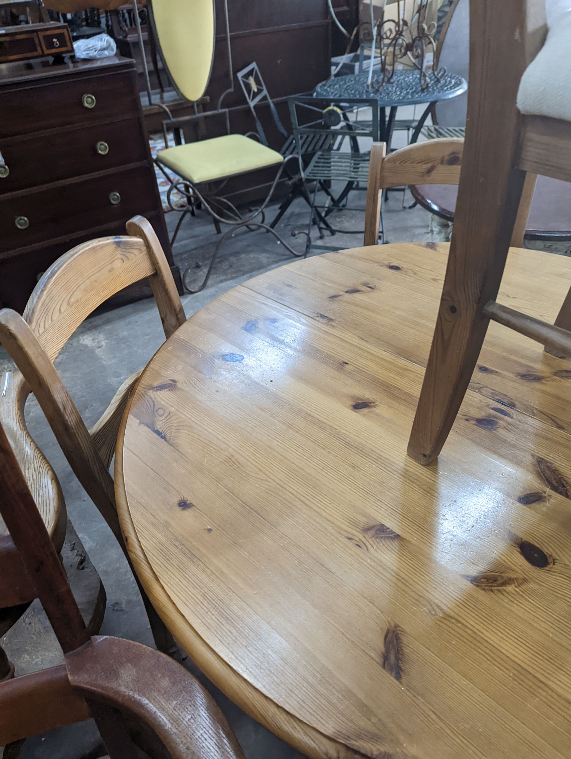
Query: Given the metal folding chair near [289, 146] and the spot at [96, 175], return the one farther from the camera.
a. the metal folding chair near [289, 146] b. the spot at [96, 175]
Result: a
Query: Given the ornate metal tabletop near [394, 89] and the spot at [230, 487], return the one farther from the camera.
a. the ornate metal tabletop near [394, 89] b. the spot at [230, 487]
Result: a
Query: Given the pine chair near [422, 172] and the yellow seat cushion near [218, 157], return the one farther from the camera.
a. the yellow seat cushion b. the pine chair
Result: a
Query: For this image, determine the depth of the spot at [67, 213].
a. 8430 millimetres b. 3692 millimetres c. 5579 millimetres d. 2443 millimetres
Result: d
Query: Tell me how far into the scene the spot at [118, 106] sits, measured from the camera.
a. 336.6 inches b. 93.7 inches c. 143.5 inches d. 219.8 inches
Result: b
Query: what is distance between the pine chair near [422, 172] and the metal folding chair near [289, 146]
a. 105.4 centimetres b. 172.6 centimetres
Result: b
